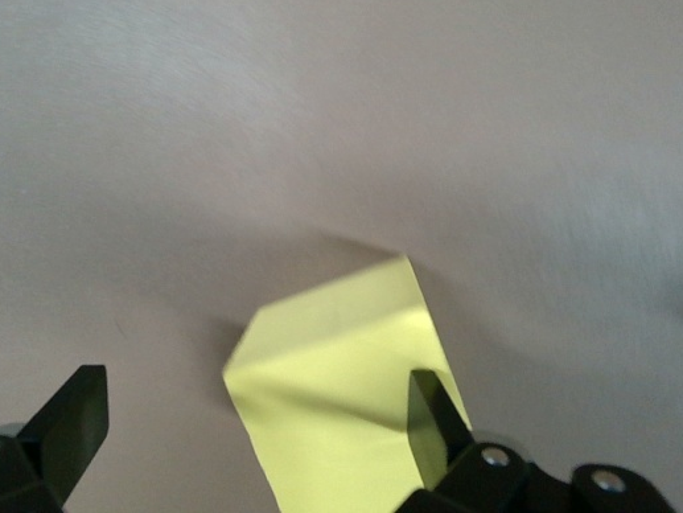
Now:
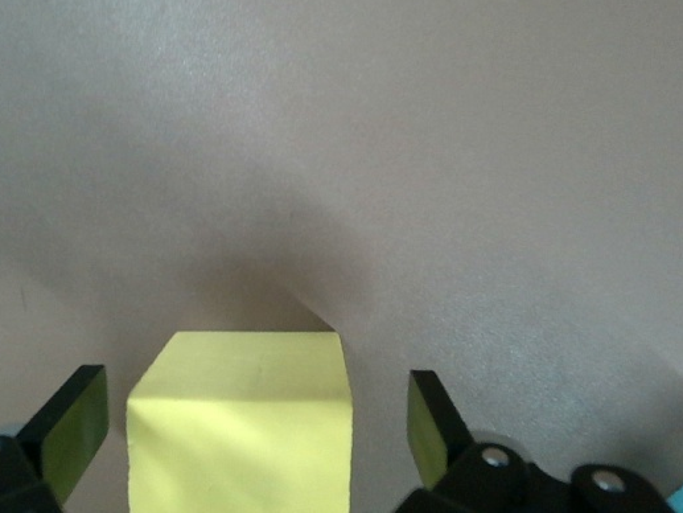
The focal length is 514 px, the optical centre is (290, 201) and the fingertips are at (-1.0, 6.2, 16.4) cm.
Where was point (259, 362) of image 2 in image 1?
[334, 306]
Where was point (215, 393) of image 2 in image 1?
[297, 346]
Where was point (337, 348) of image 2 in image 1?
[406, 267]
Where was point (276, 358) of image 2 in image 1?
[349, 297]
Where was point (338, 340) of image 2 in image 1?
[407, 260]
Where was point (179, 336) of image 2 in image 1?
[261, 310]
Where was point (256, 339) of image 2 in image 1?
[330, 286]
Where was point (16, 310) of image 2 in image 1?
[117, 339]
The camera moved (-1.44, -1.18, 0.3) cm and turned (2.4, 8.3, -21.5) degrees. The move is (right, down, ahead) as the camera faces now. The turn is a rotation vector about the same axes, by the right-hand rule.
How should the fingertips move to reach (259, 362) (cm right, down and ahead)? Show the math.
Match in image 1: (334, 306)
Lens distortion: small
Corrected for the turn = (334, 306) rotated by (-2.4, -8.3, 21.5) degrees = (215, 324)
Parallax in x = 215 - 259 = -44 px
Pixels from centre = 215 - 290 = -75 px
Depth = (focal length * move right - pixels from centre * move ahead) / parallax = (514 * (-1.44) - (-75) * 0.3) / (-44) = (-740.16 - (-22.5)) / (-44) = -717.66 / (-44) = 16.3 cm
Right of the camera = (x - centre x) * depth / focal length = (259 - 290) * 16.3 / 514 = -1.0 cm
Down from the camera = (y - centre y) * depth / focal length = (362 - 201) * 16.3 / 514 = 5.1 cm
Offset = (right, down, depth) - fingertips = (-1.0, 5.1, 16.3) - (-1.0, 6.2, 16.4) = (0.0, -1.1, -0.1) cm
Between the fingers? maybe
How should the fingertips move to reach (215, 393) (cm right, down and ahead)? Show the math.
Match in image 1: (297, 346)
Lens distortion: small
Corrected for the turn = (297, 346) rotated by (-2.4, -8.3, 21.5) degrees = (164, 350)
Parallax in x = 164 - 215 = -51 px
Pixels from centre = 164 - 290 = -126 px
Depth = (focal length * move right - pixels from centre * move ahead) / parallax = (514 * (-1.44) - (-126) * 0.3) / (-51) = (-740.16 - (-37.8)) / (-51) = -702.36 / (-51) = 13.8 cm
Right of the camera = (x - centre x) * depth / focal length = (215 - 290) * 13.8 / 514 = -2.0 cm
Down from the camera = (y - centre y) * depth / focal length = (393 - 201) * 13.8 / 514 = 5.2 cm
Offset = (right, down, depth) - fingertips = (-2.0, 5.2, 13.8) - (-1.0, 6.2, 16.4) = (-1.0, -1.0, -2.6) cm
Between the fingers? maybe
